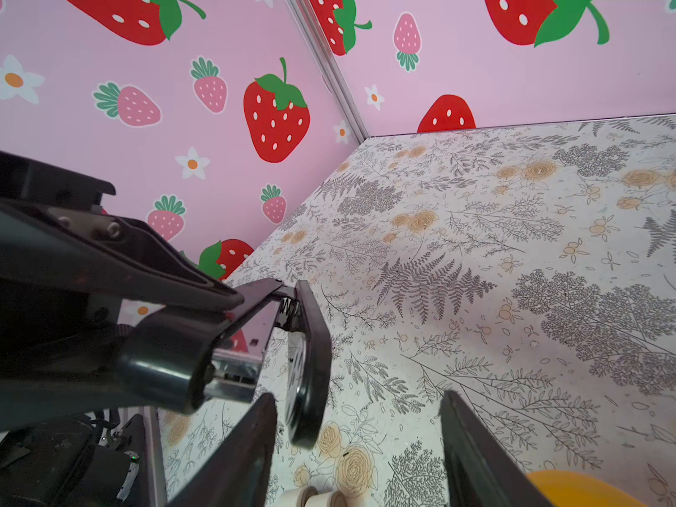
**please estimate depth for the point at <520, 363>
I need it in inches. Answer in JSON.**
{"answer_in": 9.5}

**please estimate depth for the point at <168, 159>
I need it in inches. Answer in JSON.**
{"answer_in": 24.0}

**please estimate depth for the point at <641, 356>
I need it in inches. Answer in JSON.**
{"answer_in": 7.9}

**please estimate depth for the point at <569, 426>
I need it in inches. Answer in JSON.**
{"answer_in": 7.9}

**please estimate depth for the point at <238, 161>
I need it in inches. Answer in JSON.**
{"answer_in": 26.9}

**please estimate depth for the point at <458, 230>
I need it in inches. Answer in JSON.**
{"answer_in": 15.1}

